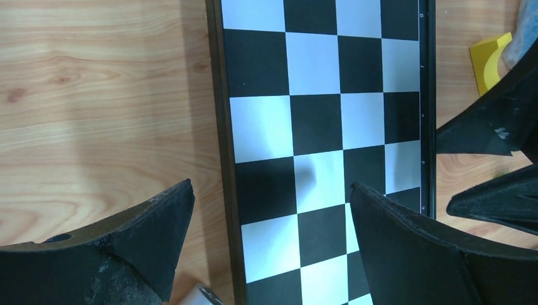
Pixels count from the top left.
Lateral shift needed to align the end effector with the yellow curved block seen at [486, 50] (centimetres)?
21.0 cm to the right

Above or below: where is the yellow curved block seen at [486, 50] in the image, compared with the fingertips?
Above

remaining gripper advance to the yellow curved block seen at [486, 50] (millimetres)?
About 167 mm

